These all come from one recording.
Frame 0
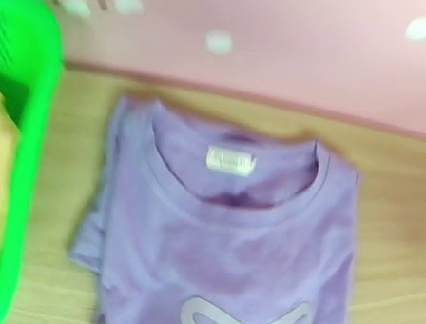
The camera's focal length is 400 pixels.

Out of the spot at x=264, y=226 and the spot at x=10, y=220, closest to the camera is the spot at x=10, y=220.
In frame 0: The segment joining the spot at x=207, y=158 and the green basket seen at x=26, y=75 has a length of 184 millimetres.
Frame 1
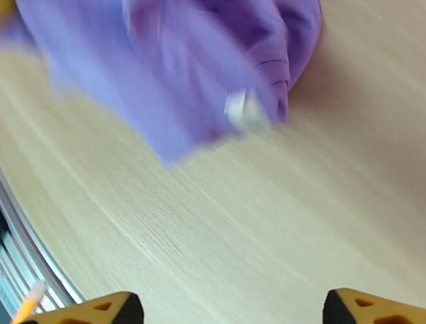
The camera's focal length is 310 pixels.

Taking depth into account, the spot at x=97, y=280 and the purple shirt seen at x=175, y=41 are 262 millimetres apart.
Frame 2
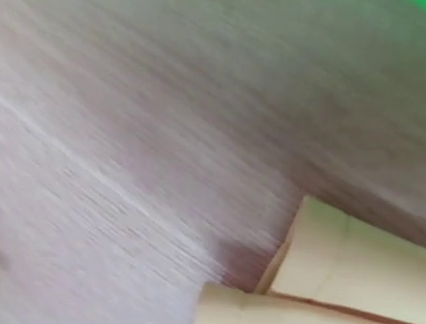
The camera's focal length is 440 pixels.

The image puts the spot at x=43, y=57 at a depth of 167 millimetres.
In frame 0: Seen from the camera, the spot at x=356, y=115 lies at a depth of 440 millimetres.
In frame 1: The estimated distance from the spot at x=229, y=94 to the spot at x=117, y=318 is 122 millimetres.
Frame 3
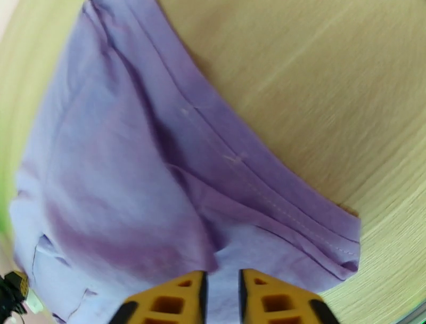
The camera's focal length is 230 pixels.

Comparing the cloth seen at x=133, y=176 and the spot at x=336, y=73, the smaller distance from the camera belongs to the spot at x=336, y=73.
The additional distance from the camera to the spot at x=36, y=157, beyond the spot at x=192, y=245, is 38 millimetres.
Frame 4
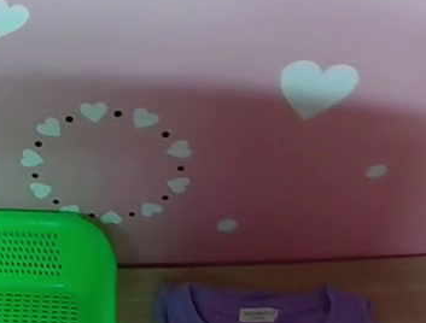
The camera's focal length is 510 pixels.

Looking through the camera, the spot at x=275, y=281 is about 602 millimetres away.
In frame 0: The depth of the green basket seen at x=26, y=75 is 323 millimetres.
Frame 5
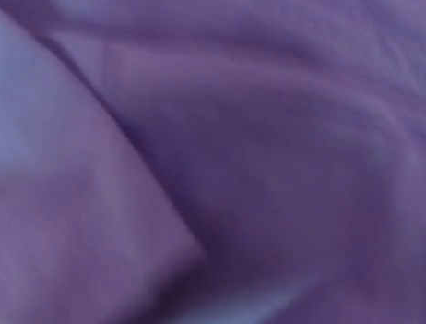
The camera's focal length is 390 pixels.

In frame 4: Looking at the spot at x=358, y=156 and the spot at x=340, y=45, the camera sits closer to the spot at x=340, y=45.
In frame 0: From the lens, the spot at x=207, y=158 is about 360 millimetres away.
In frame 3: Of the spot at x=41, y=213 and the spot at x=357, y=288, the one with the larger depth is the spot at x=41, y=213.
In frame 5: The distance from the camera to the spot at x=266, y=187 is 73 millimetres.
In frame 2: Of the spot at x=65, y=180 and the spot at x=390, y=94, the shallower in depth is the spot at x=390, y=94.
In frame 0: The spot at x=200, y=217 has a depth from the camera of 340 millimetres.
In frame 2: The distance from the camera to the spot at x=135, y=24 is 158 millimetres.
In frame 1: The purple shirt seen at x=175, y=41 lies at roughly 148 millimetres from the camera.
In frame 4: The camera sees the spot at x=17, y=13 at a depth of 342 millimetres.
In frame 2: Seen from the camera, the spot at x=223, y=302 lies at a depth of 146 millimetres.
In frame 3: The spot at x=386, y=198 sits 88 millimetres from the camera.
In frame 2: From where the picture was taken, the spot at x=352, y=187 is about 137 millimetres away.
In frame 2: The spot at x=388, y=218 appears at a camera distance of 134 millimetres.
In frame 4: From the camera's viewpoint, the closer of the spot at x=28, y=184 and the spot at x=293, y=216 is the spot at x=28, y=184.
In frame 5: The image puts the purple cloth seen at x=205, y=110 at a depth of 70 millimetres.
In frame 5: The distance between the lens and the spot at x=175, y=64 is 68 millimetres.
